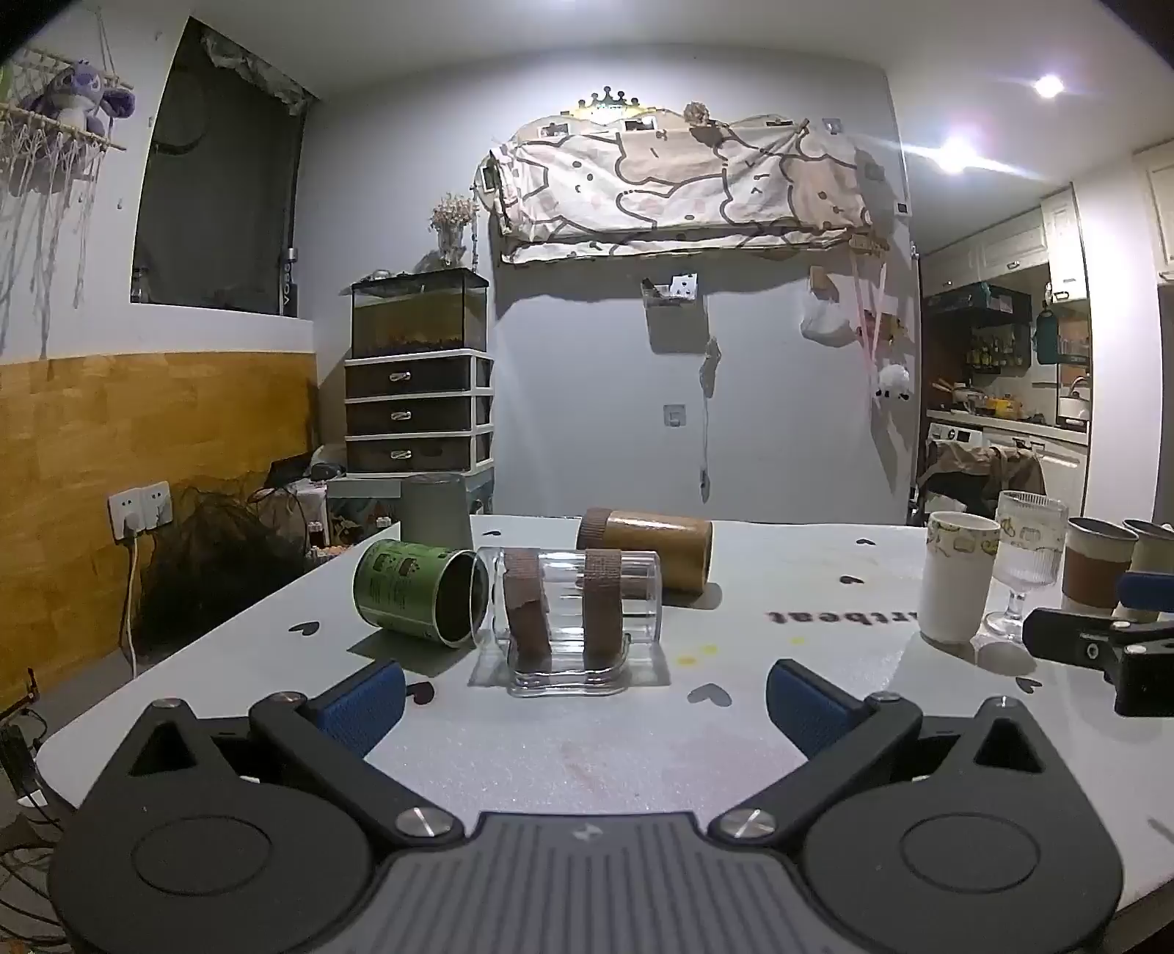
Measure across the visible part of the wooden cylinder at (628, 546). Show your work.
Actual span ≈ 12.3 cm
Edges: (577, 539), (709, 558)
Span in pixels = √((709 − 577)² + (558 − 539)²) = 133 px
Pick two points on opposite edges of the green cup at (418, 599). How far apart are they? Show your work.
Actual span ≈ 6.8 cm
Edges: (414, 635), (426, 546)
Span in pixels = √((426 − 414)² + (635 − 546)²) = 90 px
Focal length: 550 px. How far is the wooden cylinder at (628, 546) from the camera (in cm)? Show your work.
Distance from the camera = focal length × actual span / span in pixels = 550 × 12.3 / 133 = 50.9 cm
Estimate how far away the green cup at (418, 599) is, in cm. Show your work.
Distance from the camera = focal length × actual span / span in pixels = 550 × 6.8 / 90 = 41.6 cm
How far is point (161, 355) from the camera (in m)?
0.835
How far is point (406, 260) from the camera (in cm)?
131.1
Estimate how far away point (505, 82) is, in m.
1.142
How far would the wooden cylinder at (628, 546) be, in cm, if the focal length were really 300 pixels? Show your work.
Distance from the camera = focal length × actual span / span in pixels = 300 × 12.3 / 133 = 27.7 cm
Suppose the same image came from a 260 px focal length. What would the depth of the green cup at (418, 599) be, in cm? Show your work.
Distance from the camera = focal length × actual span / span in pixels = 260 × 6.8 / 90 = 19.6 cm
